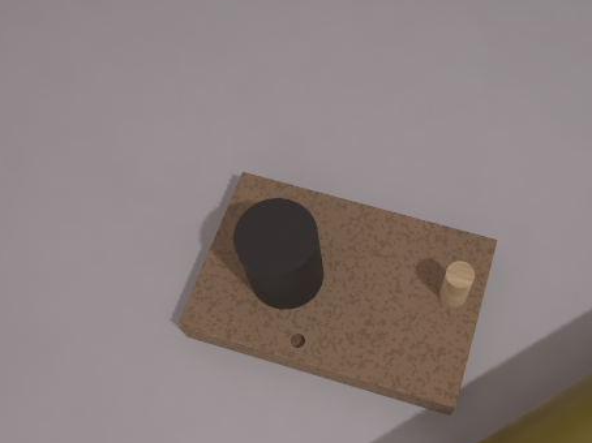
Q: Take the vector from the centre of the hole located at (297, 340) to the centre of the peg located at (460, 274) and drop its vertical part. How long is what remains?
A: 7 cm
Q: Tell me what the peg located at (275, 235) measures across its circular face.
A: 3 cm
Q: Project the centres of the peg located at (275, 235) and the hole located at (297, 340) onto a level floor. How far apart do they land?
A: 3 cm
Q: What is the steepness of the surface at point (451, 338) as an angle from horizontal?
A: 0 deg
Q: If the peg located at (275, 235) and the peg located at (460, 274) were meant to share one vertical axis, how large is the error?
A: 7 cm
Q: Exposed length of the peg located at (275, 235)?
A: 4 cm
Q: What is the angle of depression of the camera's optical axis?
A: 63 deg
